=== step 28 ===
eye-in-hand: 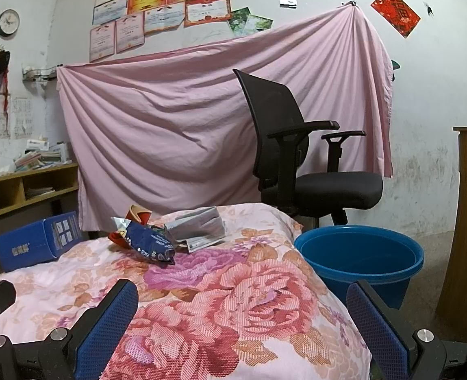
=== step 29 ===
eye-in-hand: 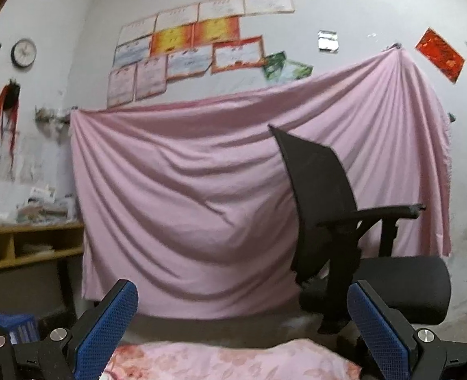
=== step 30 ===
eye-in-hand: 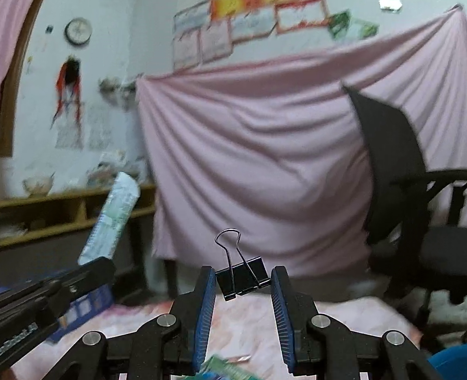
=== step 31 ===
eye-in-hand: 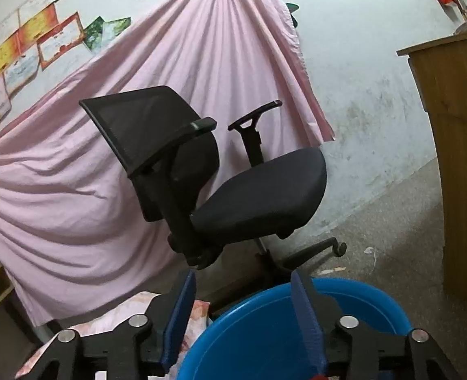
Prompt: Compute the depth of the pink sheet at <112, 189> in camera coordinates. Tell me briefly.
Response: I'd estimate 0.97 m.

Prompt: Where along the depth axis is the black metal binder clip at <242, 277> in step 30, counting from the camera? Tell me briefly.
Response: Estimated at 0.12 m.

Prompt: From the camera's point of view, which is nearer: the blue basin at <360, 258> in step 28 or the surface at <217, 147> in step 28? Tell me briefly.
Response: The blue basin at <360, 258> in step 28.

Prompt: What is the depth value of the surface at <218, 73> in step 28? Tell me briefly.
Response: Close to 1.23 m.

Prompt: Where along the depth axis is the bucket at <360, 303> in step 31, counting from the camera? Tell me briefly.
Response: 0.26 m or so.

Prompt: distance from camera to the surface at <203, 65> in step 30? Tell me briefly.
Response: Close to 1.28 m.

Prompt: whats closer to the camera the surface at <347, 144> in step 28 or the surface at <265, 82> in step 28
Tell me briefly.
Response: The surface at <265, 82> in step 28, it seems.

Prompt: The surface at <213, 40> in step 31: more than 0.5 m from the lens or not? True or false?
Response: True.

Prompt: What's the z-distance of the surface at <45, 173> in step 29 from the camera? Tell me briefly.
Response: That's 1.23 m.

